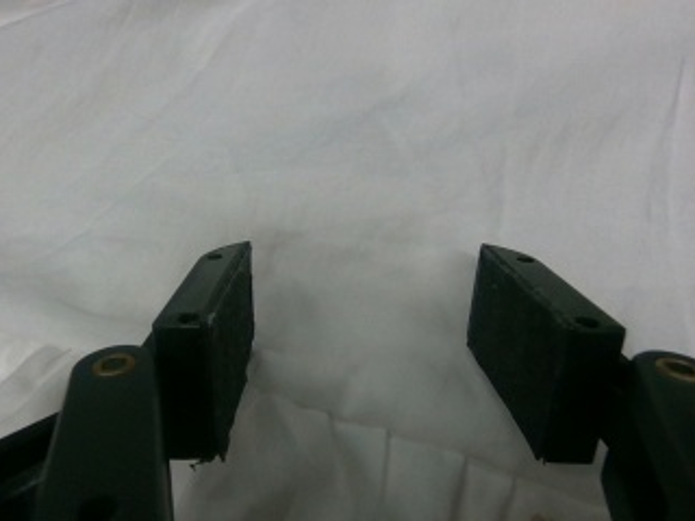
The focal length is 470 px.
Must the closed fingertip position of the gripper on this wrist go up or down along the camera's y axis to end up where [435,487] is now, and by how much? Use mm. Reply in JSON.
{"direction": "down", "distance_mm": 39}

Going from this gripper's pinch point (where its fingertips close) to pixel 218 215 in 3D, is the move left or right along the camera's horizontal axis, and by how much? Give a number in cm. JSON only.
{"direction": "left", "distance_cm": 4.8}

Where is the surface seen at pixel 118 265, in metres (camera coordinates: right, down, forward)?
(-0.080, 0.002, 0.159)

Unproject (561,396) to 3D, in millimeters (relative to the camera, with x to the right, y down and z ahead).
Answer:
(33, 21, 76)

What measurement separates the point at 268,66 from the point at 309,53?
17 millimetres

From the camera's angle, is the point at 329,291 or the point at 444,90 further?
the point at 444,90

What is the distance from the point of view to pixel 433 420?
108 millimetres

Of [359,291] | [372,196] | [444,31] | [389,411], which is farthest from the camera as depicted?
[444,31]

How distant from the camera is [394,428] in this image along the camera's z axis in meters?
0.11

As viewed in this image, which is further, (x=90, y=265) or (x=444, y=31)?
(x=444, y=31)

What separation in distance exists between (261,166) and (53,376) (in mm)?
96

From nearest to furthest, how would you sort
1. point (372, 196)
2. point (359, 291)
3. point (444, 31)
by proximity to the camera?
point (359, 291) → point (372, 196) → point (444, 31)

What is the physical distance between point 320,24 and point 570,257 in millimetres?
131

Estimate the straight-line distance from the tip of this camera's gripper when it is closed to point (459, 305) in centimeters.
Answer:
3.6

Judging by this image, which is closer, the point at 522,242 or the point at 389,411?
the point at 389,411

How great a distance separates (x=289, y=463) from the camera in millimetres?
104

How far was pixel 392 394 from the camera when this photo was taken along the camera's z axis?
4.47 inches

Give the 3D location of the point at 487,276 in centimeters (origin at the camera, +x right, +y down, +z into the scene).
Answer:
(3.1, 0.4, 10.7)

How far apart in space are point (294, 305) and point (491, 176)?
8.1 centimetres

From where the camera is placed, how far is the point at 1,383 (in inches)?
4.96

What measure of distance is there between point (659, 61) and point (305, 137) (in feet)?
0.45

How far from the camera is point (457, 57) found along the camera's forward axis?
184 millimetres

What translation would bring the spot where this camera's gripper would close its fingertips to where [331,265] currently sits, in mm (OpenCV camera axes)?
(-7, -5, 36)

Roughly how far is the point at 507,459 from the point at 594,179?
0.331 ft

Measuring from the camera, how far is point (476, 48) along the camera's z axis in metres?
0.19

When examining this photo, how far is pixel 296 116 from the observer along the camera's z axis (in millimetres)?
179

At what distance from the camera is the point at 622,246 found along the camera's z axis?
0.15 metres
